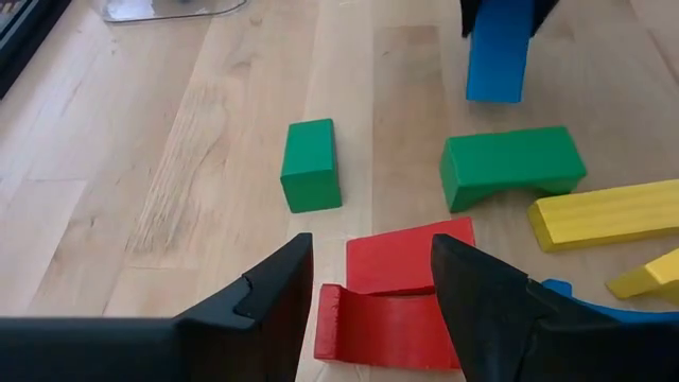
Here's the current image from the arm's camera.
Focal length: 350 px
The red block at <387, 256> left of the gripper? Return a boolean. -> false
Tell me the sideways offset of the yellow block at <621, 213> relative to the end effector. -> Something like 0.123m right.
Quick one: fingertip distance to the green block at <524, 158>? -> It measures 0.103m.
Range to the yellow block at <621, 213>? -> Roughly 0.162m.
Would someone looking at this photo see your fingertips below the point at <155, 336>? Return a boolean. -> False.
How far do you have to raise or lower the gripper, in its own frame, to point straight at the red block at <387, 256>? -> Nudge it 0.030m down.
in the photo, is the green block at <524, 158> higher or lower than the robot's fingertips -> In the photo, the green block at <524, 158> appears higher than the robot's fingertips.
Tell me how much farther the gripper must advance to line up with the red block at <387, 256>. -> Looks like 0.051m.
